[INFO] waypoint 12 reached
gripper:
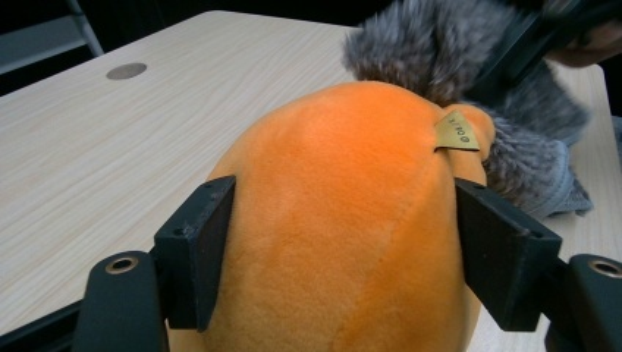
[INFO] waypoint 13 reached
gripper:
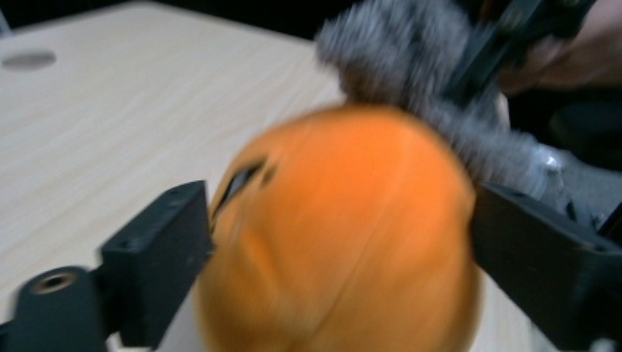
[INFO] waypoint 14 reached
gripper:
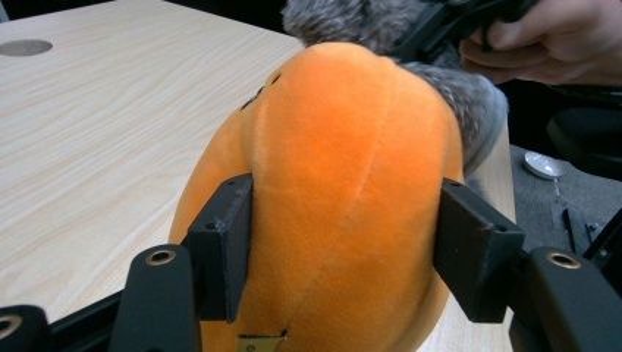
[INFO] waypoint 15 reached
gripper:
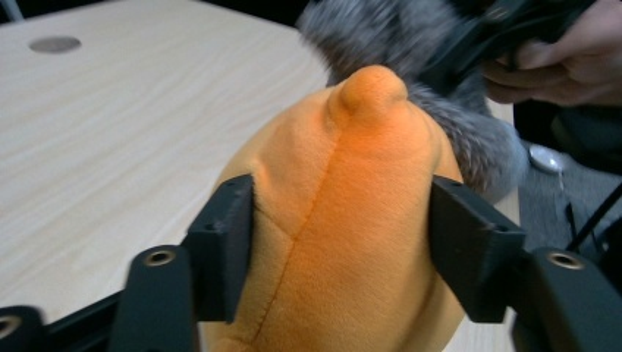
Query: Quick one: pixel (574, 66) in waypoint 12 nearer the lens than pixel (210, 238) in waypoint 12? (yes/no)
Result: No.
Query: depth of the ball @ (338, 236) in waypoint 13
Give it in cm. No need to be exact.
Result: Close to 9cm.
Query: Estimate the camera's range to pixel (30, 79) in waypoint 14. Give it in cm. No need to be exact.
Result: 30cm or so.
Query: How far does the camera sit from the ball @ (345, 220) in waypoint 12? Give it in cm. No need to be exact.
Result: Maybe 8cm.
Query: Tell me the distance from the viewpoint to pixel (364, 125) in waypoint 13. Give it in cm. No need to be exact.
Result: Approximately 11cm.
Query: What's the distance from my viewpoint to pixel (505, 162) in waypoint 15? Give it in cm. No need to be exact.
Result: 13cm or so.
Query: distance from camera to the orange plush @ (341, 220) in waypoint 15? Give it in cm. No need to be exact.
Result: Its depth is about 9cm.
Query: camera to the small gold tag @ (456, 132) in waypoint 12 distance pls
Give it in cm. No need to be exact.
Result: Its depth is about 9cm.
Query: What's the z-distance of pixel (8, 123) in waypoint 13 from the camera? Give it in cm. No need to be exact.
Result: Looks like 27cm.
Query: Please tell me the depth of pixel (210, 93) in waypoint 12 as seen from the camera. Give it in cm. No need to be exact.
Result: Looks like 35cm.
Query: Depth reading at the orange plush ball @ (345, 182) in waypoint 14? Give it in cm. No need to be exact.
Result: Its depth is about 8cm.
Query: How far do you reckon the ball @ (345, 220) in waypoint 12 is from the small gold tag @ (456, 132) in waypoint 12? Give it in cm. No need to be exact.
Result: approx 4cm
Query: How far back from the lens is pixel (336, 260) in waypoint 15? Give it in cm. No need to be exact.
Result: 9cm or so.
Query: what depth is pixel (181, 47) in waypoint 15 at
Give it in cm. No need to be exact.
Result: The depth is 40cm.
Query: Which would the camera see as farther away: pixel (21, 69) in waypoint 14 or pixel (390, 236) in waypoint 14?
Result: That's pixel (21, 69) in waypoint 14.
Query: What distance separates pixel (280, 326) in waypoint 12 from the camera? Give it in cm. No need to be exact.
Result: About 7cm.
